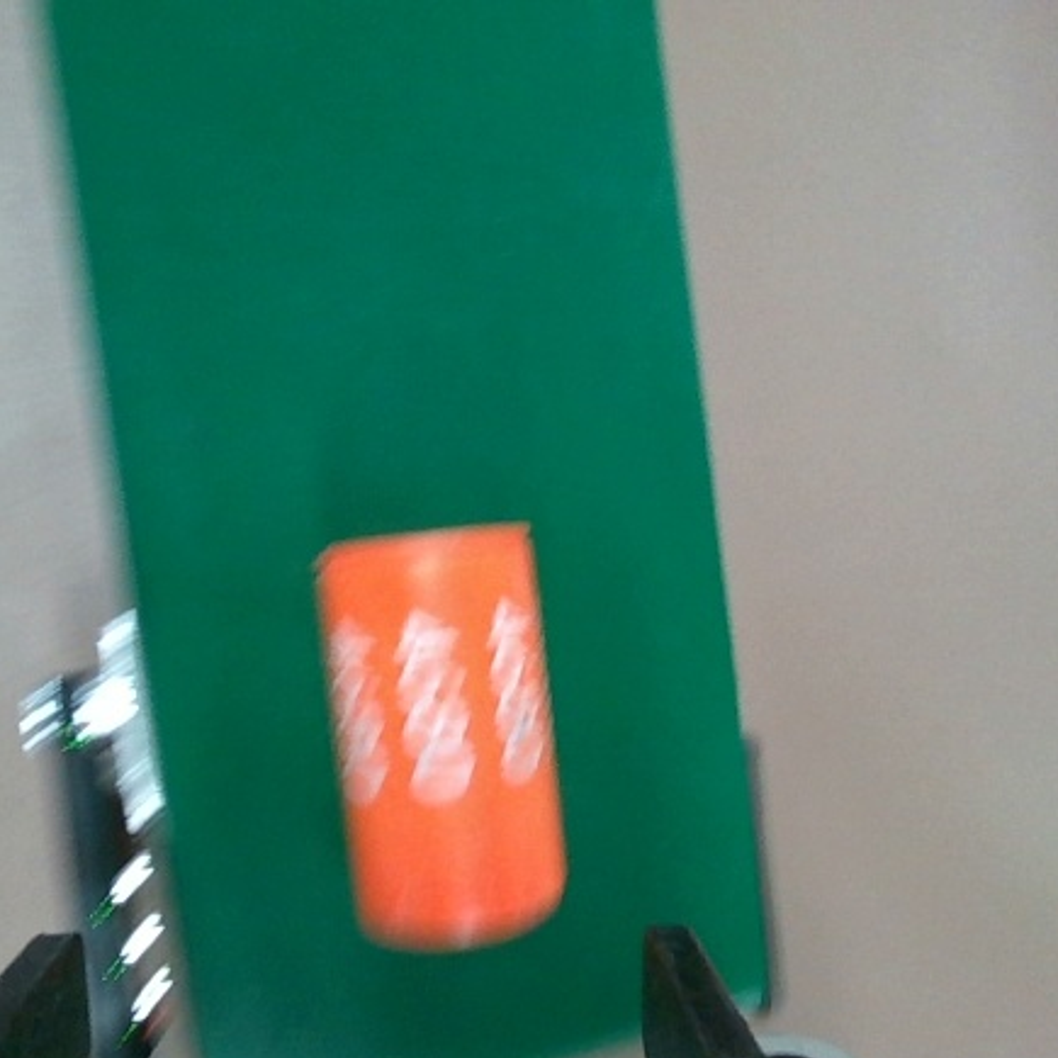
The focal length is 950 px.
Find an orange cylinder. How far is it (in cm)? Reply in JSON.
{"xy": [431, 614], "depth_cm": 18.3}
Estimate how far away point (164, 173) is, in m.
0.215
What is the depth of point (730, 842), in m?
0.249
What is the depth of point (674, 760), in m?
0.245
